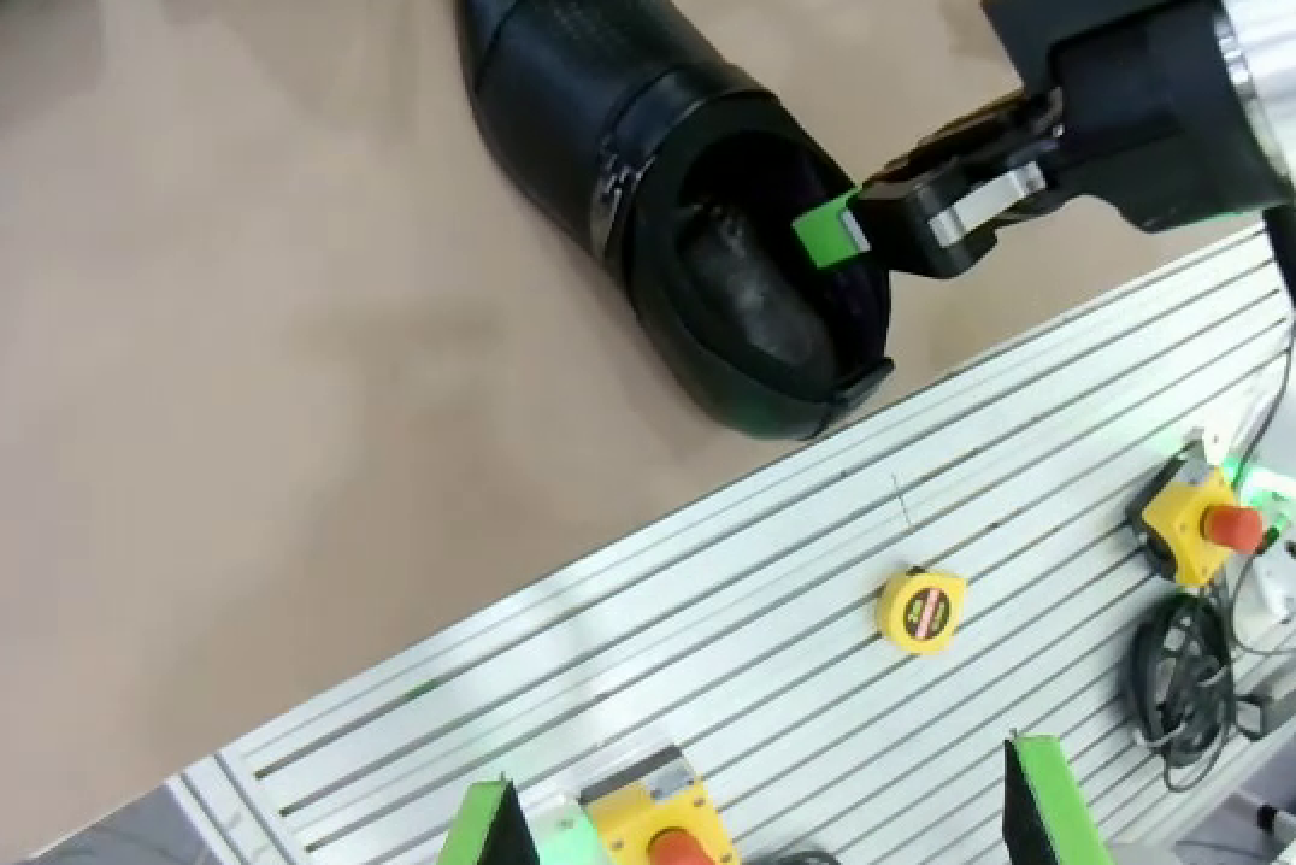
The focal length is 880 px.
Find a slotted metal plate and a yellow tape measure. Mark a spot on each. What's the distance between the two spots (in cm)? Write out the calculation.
Slotted metal plate: at (945, 548), depth ≈ 63.0 cm
Yellow tape measure: at (921, 610), depth ≈ 60.6 cm
Difference in the image plane ≈ 4.9 cm
Depth difference = 63.0 - 60.6 = 2.4 cm
Straight-line distance = √(difference in the image plane² + depth difference²) = √(4.9² + 2.4²) = 5.5 cm
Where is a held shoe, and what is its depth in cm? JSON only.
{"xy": [678, 206], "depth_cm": 28.9}
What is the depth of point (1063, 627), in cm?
69.2
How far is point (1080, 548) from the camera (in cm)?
68.1
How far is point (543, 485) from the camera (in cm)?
37.6
